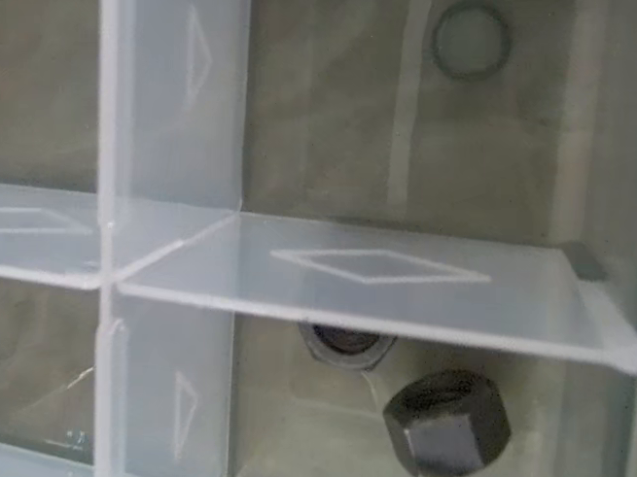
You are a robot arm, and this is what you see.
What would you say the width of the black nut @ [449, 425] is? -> 0.024 m.
